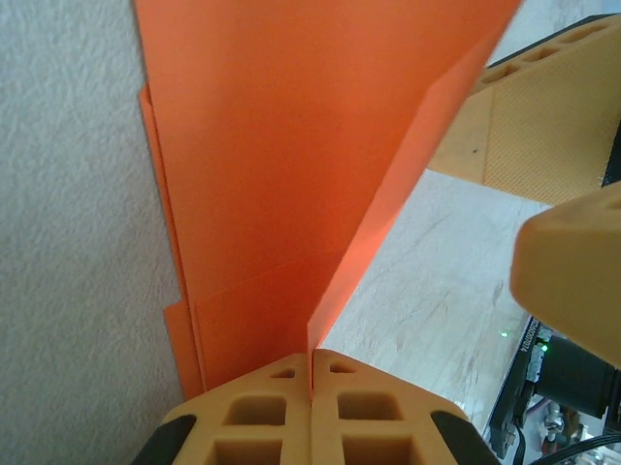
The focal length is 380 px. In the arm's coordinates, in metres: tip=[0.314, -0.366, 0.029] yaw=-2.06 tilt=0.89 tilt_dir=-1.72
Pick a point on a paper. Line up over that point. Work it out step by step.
Paper: at (292, 145)
Where the gripper would land: (280, 353)
Gap right in the image: about 0.003 m
Gap up in the image: about 0.054 m
Image right, in the arm's axes = (cos(yaw), sin(yaw)) = (cos(-2.06), sin(-2.06)) = (-0.470, -0.883)
Image up, in the arm's axes = (-sin(yaw), cos(yaw)) = (0.883, -0.470)
Move = gap right * image right + gap up * image up = 0.003 * (-0.470, -0.883) + 0.054 * (0.883, -0.470) = (0.046, -0.028) m
Target = tip + move = (0.314, -0.366) + (0.046, -0.028) = (0.360, -0.394) m
Length of the move = sqrt(0.046^2 + (-0.028)^2) = 0.054 m
Lined up already (within 0.02 m)? 0.054 >= 0.02, so no
